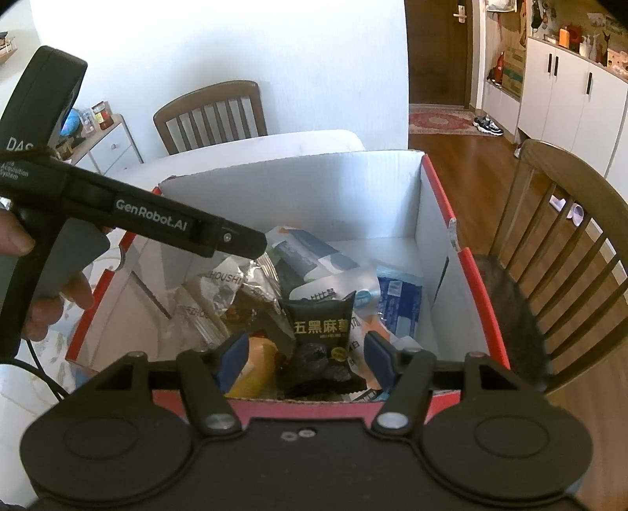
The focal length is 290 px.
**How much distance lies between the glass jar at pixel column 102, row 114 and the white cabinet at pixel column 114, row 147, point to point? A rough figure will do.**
approximately 0.19 metres

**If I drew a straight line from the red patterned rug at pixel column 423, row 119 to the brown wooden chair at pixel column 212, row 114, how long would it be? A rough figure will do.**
approximately 1.90 metres

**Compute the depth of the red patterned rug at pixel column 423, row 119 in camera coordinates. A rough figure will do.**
approximately 2.17 metres

